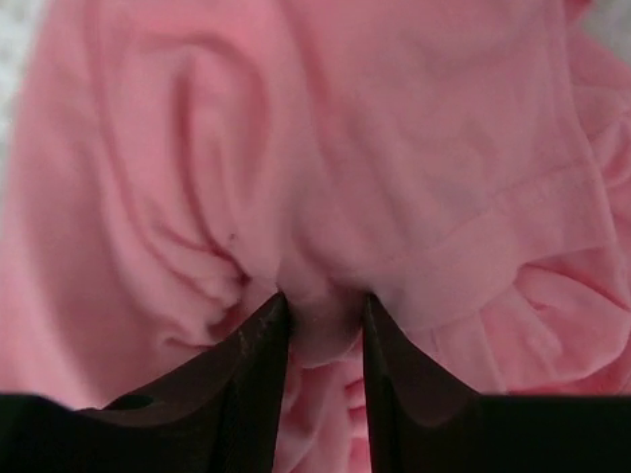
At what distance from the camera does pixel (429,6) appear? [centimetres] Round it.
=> 13 centimetres
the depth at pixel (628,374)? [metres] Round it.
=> 0.16 metres
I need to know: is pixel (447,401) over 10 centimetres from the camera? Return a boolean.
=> False
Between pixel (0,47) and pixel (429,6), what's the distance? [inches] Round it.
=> 6 inches
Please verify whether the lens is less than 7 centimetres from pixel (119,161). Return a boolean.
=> False
